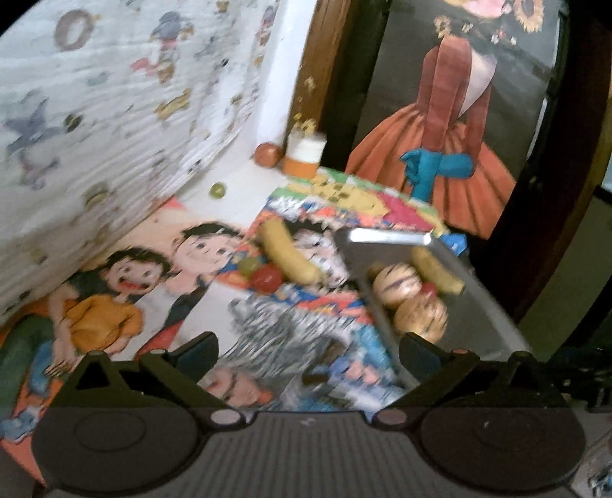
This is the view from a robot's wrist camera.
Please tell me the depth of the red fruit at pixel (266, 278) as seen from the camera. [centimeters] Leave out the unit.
27.0

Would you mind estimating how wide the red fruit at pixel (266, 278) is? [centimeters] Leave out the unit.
3.1

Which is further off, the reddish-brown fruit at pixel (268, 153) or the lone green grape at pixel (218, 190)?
reddish-brown fruit

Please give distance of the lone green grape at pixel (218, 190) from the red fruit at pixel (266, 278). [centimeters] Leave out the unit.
24.1

